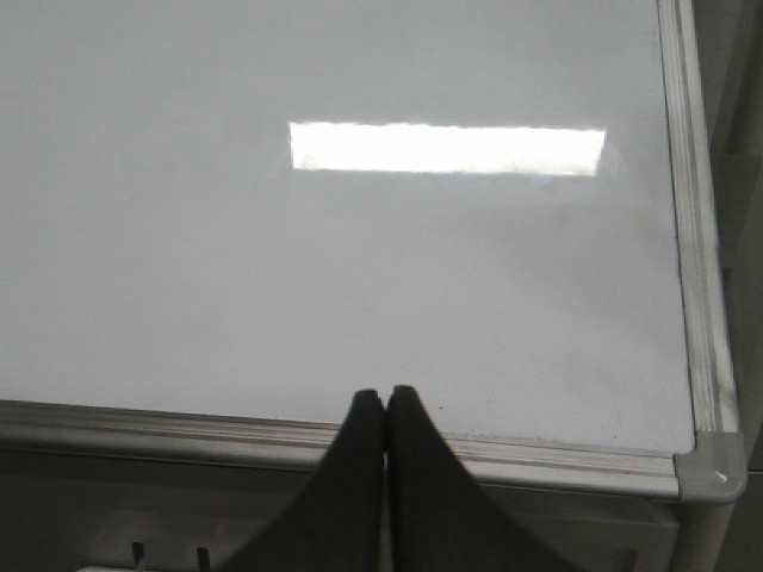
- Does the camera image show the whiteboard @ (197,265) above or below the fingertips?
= above
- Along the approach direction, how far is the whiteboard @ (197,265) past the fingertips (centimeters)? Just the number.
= 18.7
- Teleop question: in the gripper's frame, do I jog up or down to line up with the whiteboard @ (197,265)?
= down
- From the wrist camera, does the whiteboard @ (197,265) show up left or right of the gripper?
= left
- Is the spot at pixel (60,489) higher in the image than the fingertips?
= no
